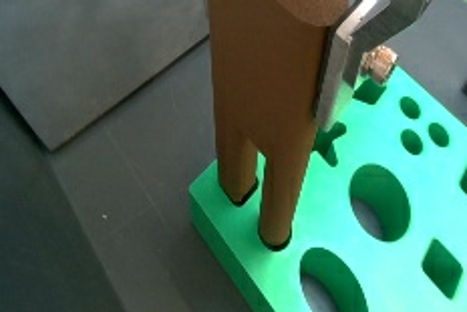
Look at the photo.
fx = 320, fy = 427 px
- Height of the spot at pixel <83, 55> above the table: 4.7 cm
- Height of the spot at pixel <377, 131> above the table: 5.0 cm
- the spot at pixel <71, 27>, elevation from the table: 6.6 cm
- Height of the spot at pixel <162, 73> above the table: 0.0 cm
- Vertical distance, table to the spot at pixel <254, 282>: 5.0 cm
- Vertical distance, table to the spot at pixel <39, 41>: 6.9 cm
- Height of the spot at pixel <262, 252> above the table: 5.0 cm
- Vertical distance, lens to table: 27.9 cm
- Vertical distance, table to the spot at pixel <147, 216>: 0.0 cm
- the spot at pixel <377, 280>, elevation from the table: 5.0 cm
